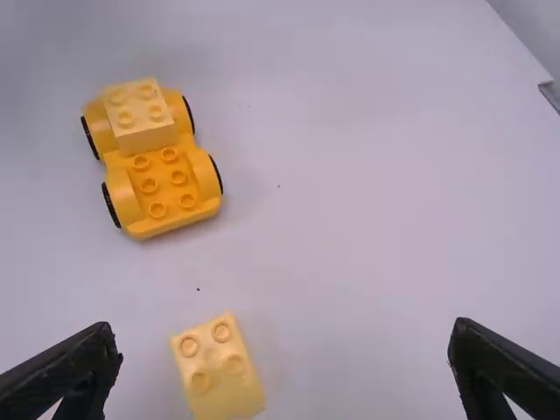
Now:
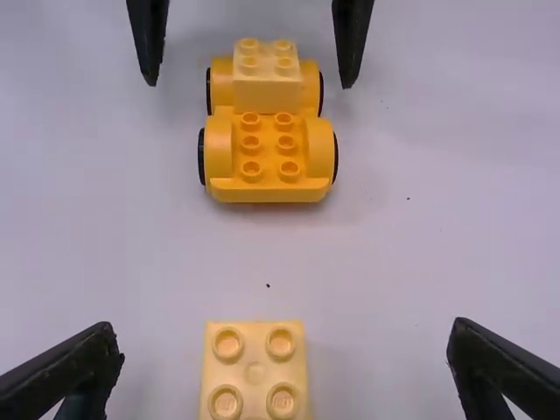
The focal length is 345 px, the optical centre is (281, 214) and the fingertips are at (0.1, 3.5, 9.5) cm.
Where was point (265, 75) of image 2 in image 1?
[142, 124]
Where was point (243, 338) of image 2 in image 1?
[196, 337]
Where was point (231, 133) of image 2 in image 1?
[130, 182]
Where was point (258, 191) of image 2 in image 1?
[168, 224]
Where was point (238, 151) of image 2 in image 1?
[141, 196]
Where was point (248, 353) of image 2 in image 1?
[203, 345]
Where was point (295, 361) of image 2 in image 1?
[234, 339]
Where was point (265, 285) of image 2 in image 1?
[196, 290]
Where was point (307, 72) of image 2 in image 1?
[173, 102]
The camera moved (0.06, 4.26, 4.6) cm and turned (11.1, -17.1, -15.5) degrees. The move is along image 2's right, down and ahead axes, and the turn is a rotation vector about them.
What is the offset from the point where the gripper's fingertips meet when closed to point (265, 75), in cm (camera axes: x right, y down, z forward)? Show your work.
Same point in image 1: (142, 124)
Lens distortion: small
Without the rotation = (142, 124) rotated by (-11.1, 17.1, 15.5) degrees = (271, 178)
Shift in y = 178 - 75 = 103 px
Pixels from centre = 178 - 214 = -36 px
Depth = (focal length * move down - pixels from centre * move ahead) / shift = (345 * 4.26 - (-36) * 4.6) / 103 = (1469.7 - (-165.6)) / 103 = 1635.3 / 103 = 15.9 cm
Right of the camera = (x - centre x) * depth / focal length = (265 - 281) * 15.9 / 345 = -0.7 cm
Down from the camera = (y - centre y) * depth / focal length = (75 - 214) * 15.9 / 345 = -6.4 cm
Offset = (right, down, depth) - fingertips = (-0.7, -6.4, 15.9) - (0.1, 3.5, 9.5) = (-0.8, -9.9, 6.4) cm
Would closing now pinch that exact spot? no
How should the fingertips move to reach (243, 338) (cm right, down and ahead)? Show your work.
Same point in image 1: (196, 337)
Lens distortion: small
Without the rotation = (196, 337) rotated by (-11.1, 17.1, 15.5) degrees = (257, 396)
Shift in y = 396 - 338 = 58 px
Pixels from centre = 396 - 214 = 182 px
Depth = (focal length * move down - pixels from centre * move ahead) / shift = (345 * 4.26 - 182 * 4.6) / 58 = (1469.7 - 837.2) / 58 = 632.5 / 58 = 10.9 cm
Right of the camera = (x - centre x) * depth / focal length = (243 - 281) * 10.9 / 345 = -1.2 cm
Down from the camera = (y - centre y) * depth / focal length = (338 - 214) * 10.9 / 345 = 3.9 cm
Offset = (right, down, depth) - fingertips = (-1.2, 3.9, 10.9) - (0.1, 3.5, 9.5) = (-1.3, 0.4, 1.4) cm
Would closing now pinch that exact spot? maybe
